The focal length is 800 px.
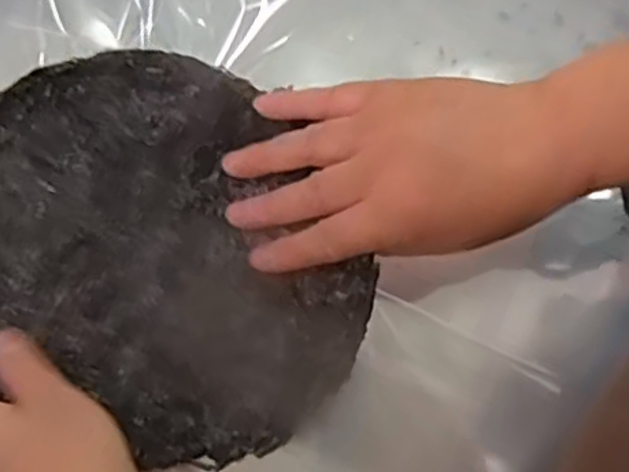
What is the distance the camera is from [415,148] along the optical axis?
343 millimetres

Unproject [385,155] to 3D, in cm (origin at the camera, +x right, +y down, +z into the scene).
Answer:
(3.0, -3.4, 34.5)

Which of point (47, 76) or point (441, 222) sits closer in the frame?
point (441, 222)

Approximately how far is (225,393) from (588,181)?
0.586 feet

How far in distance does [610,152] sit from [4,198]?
27.5cm

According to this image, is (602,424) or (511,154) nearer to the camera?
(602,424)

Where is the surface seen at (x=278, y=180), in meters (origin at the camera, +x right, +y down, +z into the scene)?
(-0.017, -0.027, 0.385)

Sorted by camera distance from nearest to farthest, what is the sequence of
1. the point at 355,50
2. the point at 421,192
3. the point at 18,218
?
the point at 421,192, the point at 18,218, the point at 355,50

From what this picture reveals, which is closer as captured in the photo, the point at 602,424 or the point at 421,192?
the point at 602,424

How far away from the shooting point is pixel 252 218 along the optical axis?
37.6 centimetres

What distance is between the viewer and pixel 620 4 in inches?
19.88

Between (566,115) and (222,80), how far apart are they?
15.9 cm

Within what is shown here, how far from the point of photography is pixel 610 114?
1.121ft

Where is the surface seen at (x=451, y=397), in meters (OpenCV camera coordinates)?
(0.073, 0.086, 0.436)

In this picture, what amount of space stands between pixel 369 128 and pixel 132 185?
120 mm

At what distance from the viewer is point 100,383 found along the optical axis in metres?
0.360

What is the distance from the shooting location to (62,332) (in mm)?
365

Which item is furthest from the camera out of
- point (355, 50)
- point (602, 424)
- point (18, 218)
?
point (355, 50)

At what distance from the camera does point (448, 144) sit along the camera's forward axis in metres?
0.344

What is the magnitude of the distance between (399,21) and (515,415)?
0.810 ft

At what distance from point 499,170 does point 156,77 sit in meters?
0.170

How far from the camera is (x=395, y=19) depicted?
50.8 cm

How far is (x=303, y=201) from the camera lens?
1.203 feet
